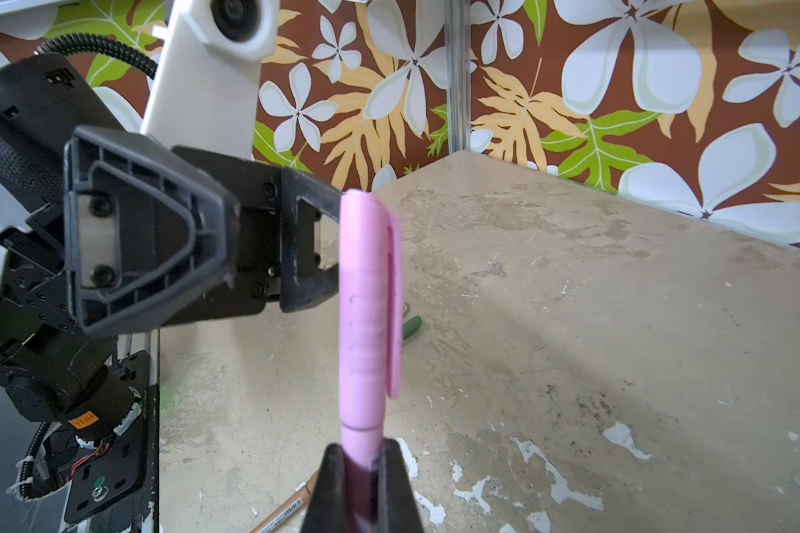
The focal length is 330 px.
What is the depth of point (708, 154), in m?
0.431
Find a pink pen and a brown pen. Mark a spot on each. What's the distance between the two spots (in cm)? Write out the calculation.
Pink pen: pixel (371, 255), depth: about 8.3 cm
Brown pen: pixel (286, 508), depth: about 27.9 cm
Gap in the image plane: about 19.8 cm
Depth gap = 27.9 - 8.3 = 19.6 cm
Distance = sqrt(gap in the image plane^2 + depth gap^2) = sqrt(19.8^2 + 19.6^2) = 27.9 cm
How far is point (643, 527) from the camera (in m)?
0.228
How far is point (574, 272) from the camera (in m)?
0.415
